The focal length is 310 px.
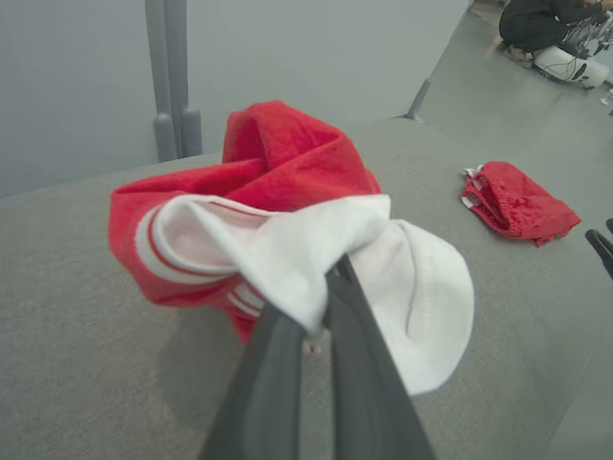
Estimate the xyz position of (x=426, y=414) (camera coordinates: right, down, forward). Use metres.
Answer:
(0.097, 0.150, 0.254)

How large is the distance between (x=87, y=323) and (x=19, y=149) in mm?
384

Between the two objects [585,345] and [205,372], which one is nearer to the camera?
[205,372]

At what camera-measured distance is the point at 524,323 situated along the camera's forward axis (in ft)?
1.106

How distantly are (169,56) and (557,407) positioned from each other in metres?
0.674

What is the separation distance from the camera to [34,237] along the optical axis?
0.263 m

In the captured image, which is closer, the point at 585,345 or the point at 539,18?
the point at 585,345

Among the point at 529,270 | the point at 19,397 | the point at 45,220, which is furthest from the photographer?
the point at 529,270

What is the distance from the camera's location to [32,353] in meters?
0.213

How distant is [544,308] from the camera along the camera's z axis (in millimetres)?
358

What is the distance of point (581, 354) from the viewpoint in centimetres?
33.1

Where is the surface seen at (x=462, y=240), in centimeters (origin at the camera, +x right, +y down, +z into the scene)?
(19.9, 1.4, 40.0)

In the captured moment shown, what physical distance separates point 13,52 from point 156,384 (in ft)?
1.449

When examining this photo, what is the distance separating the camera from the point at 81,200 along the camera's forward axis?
293 mm

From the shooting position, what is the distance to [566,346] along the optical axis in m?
0.333

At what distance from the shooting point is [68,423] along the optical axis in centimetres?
19.6

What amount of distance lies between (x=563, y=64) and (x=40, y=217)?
2.853 meters

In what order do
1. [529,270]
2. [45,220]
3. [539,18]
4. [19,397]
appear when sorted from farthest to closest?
[539,18] → [529,270] → [45,220] → [19,397]

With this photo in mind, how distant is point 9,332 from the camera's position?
0.217 metres

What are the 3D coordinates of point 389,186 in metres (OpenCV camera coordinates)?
(0.117, -0.061, 0.438)

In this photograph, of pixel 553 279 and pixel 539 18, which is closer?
pixel 553 279

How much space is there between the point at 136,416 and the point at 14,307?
12.7 cm

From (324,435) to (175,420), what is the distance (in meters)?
0.104
